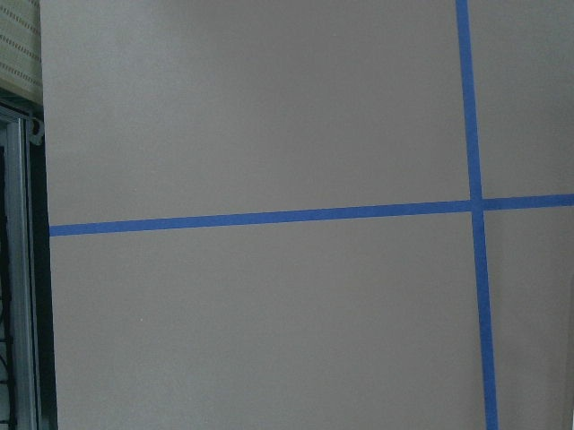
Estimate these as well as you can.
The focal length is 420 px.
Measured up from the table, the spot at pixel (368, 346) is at 0 cm.
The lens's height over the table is 38 cm.
